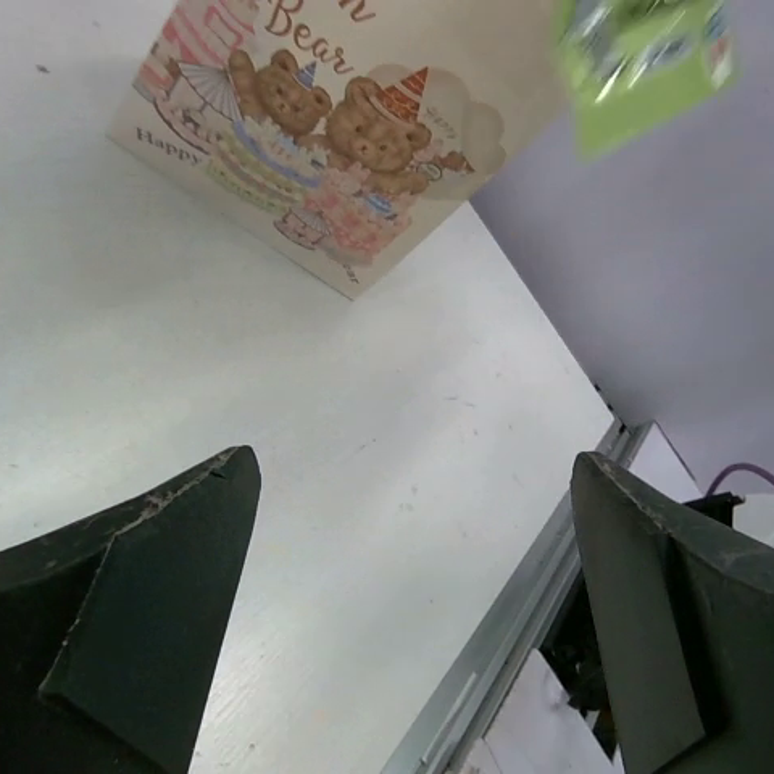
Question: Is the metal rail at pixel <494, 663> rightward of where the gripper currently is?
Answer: yep

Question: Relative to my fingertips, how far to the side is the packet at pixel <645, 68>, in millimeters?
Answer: 65 right

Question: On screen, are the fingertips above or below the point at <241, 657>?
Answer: above

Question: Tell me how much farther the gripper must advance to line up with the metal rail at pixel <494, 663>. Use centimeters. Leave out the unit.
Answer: 5.8

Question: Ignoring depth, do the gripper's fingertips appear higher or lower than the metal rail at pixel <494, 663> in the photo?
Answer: higher

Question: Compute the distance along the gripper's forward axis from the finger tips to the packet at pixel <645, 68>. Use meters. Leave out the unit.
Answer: 0.105

